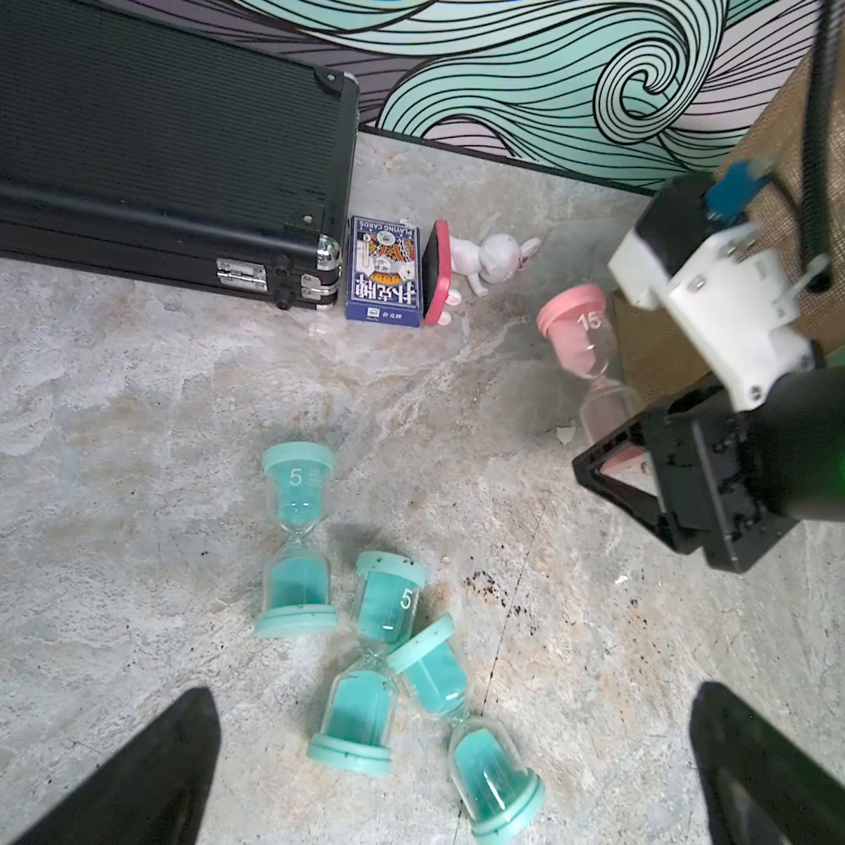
Relative to the gripper, is the small figurine @ (488, 258) on the left? Return a boolean.
=> False
How far does the arm still need to advance before the fingertips are even with the small figurine @ (488, 258) (cm)?
=> About 35.1 cm along the axis.
Vertical offset of the small figurine @ (488, 258) w.r.t. gripper axis, gripper frame. (in cm)
=> Nudge it 3.0 cm up.
